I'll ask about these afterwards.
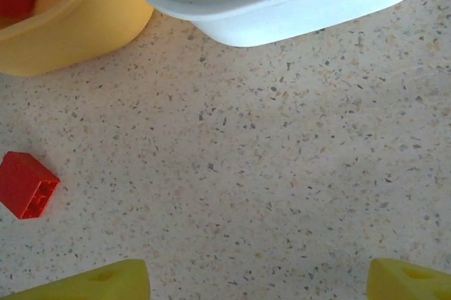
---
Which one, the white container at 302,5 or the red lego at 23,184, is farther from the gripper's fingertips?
The red lego.
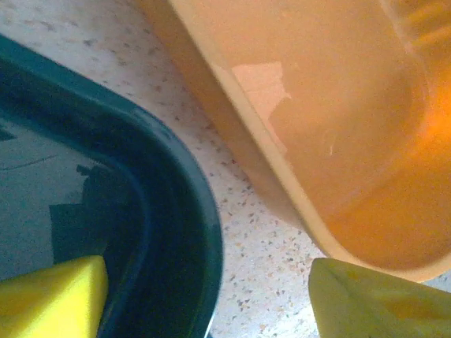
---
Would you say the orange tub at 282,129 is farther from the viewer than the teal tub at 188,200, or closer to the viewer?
Farther.
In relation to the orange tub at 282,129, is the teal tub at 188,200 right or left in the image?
Left.
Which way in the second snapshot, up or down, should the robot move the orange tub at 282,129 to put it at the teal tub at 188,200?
Down.
